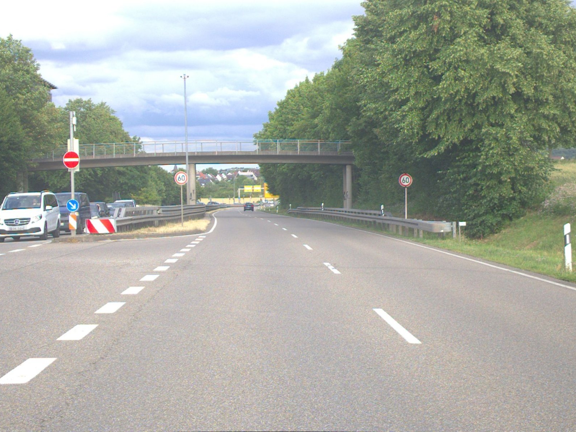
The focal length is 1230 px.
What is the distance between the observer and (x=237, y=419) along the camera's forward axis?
8.45 meters

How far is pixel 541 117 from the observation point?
155 feet

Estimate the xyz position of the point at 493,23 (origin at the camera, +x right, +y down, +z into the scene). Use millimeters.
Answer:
(7731, -7210, 46602)

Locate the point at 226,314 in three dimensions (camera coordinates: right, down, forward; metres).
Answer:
(-0.79, 1.26, 15.81)

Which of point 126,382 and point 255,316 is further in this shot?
point 255,316

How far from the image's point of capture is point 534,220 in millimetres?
45822

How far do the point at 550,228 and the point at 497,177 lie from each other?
5625 mm

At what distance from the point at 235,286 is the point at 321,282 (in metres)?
1.84

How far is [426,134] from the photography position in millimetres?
48003

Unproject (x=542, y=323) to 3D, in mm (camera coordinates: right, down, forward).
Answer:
(3115, 1308, 15159)

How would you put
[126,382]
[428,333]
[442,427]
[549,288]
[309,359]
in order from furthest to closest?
[549,288], [428,333], [309,359], [126,382], [442,427]

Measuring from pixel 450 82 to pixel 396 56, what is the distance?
2362mm

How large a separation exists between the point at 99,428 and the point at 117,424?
0.48 ft

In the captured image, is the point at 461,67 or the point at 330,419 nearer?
the point at 330,419

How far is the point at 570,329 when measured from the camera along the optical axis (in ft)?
47.6

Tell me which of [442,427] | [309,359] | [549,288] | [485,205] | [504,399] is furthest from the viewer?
[485,205]

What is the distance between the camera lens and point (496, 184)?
47.3 metres

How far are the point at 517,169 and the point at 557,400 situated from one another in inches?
1474

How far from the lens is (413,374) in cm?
1068

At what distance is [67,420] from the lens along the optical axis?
8.40m

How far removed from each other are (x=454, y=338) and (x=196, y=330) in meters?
2.91

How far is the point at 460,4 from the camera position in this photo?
46.5 meters
